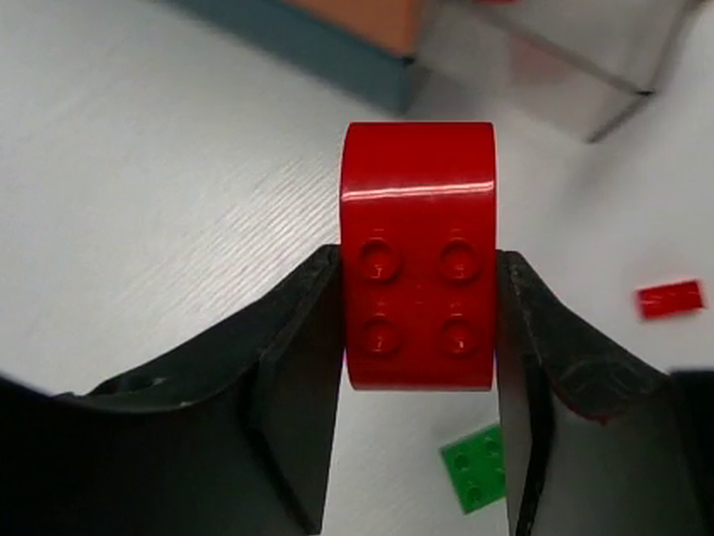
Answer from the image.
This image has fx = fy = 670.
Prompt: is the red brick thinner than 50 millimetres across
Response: Yes

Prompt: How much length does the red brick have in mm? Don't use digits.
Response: Fifty-seven millimetres

